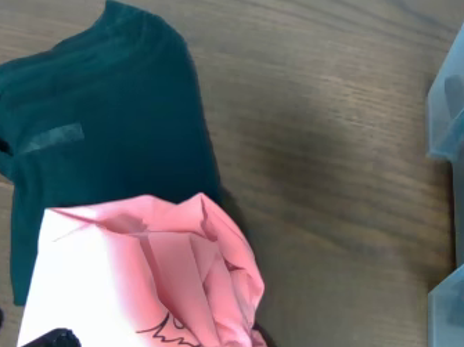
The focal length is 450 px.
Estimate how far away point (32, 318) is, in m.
0.22
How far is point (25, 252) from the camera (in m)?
0.25
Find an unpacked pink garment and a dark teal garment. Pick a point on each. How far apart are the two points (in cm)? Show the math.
Unpacked pink garment: pixel (147, 281), depth: about 21.3 cm
Dark teal garment: pixel (87, 114), depth: about 28.4 cm
Difference across the image: about 11.0 cm
Depth difference = 28.4 - 21.3 = 7.1 cm
Distance = sqrt(difference across the image^2 + depth difference^2) = sqrt(11.0^2 + 7.1^2) = 13.1 cm
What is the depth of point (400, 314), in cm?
29.2
